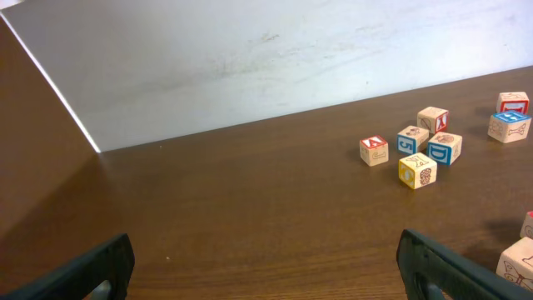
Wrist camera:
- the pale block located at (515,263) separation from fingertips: 23 cm
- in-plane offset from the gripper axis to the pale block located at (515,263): Right by 19 cm / down by 10 cm
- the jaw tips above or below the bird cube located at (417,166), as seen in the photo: Below
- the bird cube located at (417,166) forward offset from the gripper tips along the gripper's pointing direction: 21 cm
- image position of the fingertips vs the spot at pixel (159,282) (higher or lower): Higher
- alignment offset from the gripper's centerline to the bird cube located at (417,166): Right by 18 cm / down by 9 cm
